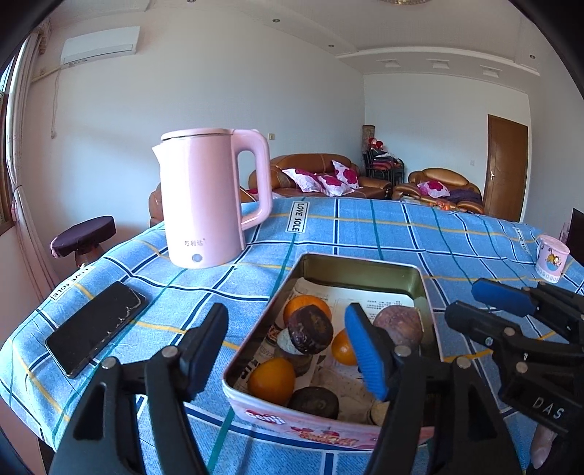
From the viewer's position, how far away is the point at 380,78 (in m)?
3.247

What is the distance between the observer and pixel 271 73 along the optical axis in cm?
222.2

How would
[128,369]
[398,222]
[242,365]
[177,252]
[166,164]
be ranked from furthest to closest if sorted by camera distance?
[398,222], [177,252], [166,164], [242,365], [128,369]

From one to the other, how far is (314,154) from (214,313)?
3175 millimetres

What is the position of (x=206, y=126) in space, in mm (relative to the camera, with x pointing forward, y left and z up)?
(1976, 824, 1285)

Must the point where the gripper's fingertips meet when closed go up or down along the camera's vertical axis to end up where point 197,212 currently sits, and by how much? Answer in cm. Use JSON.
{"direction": "up", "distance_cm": 9.0}

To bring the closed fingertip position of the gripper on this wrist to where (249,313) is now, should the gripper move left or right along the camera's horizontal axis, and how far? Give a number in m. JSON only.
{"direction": "left", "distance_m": 0.040}

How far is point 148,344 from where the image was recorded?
0.610ft

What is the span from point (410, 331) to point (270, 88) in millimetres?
3041

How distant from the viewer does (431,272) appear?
0.977ft

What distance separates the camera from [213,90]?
185.8 cm

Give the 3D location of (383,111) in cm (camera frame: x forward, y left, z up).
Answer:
(351.8, -195.0, 275.9)

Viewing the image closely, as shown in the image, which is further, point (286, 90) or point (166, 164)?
point (286, 90)

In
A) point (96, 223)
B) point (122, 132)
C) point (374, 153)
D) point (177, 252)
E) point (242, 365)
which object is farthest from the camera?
point (374, 153)

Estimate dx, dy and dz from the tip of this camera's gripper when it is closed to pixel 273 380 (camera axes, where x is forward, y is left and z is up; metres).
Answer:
(0.002, 0.008, -0.054)

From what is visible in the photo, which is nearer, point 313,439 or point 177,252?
point 313,439

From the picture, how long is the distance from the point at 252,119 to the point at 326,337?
2.722m

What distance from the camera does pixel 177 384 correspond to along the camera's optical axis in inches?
2.39

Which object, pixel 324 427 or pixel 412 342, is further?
pixel 412 342

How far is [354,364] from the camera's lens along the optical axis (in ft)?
0.545

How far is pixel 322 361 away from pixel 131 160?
2210 mm

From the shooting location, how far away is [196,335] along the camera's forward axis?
83 mm

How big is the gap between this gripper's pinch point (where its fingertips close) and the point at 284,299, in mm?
103

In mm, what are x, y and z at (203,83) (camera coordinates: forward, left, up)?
(1747, 863, 1749)

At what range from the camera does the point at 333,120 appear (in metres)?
3.233

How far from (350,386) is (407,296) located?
0.147 metres

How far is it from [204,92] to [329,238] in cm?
234.2
